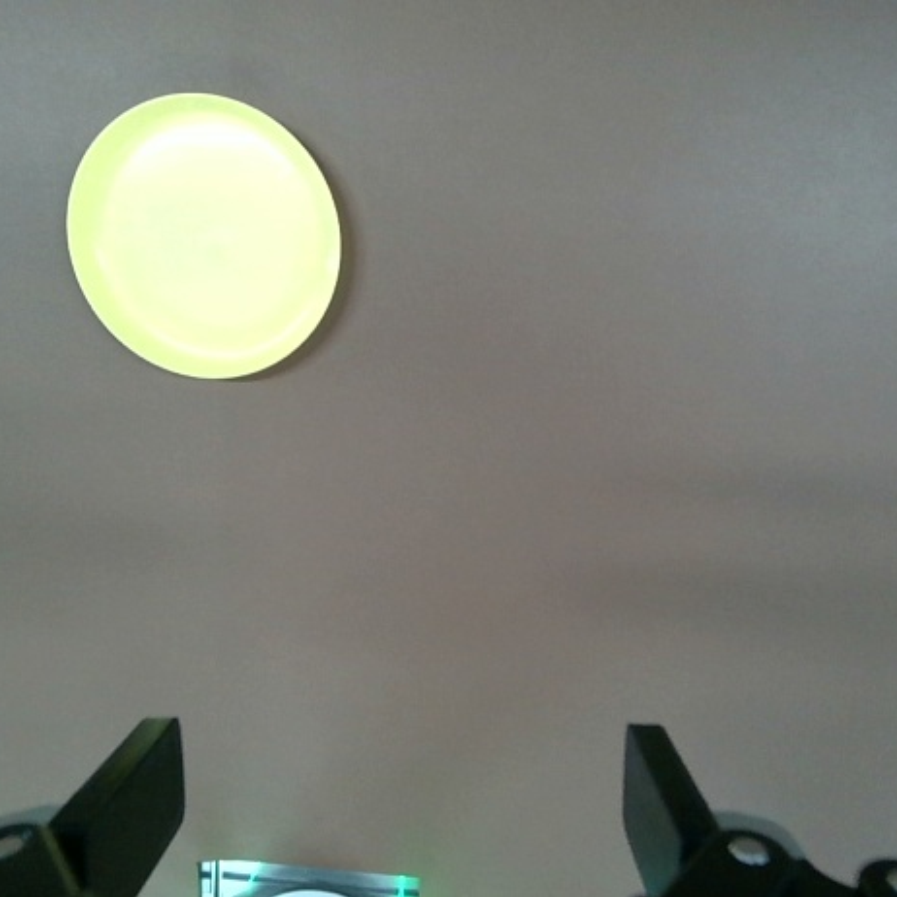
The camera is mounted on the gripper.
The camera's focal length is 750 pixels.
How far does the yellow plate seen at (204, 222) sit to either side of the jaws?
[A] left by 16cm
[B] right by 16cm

[A] left by 16cm

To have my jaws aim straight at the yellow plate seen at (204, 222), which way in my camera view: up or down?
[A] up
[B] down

[A] up

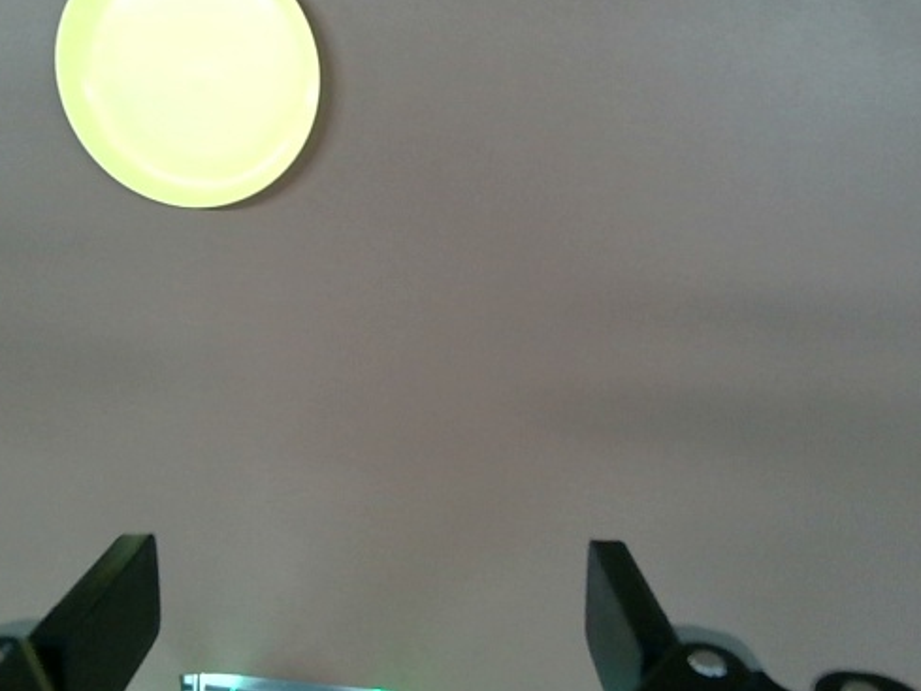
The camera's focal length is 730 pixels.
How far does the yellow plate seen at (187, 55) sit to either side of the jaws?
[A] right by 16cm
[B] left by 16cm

[B] left by 16cm

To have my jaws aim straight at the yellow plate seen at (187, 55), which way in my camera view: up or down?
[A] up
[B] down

[A] up

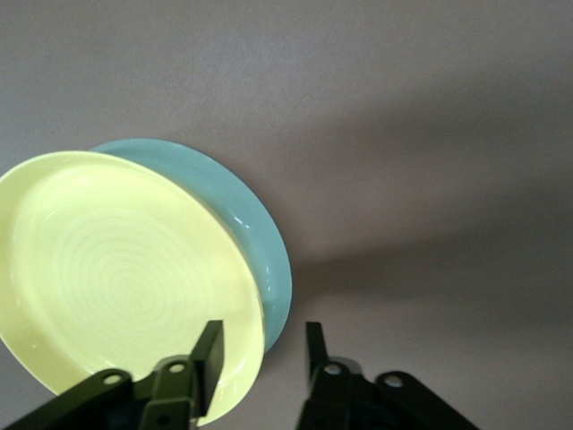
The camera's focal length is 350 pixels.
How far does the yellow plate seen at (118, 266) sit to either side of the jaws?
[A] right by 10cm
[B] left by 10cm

[B] left by 10cm

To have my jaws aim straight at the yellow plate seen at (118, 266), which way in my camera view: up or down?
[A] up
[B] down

[A] up

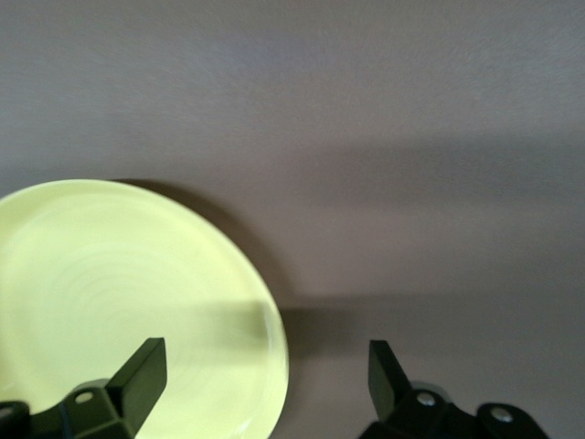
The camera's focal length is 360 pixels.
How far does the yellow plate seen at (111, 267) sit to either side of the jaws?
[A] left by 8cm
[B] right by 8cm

[A] left by 8cm

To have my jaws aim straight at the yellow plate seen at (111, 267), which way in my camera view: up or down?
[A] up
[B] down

[A] up

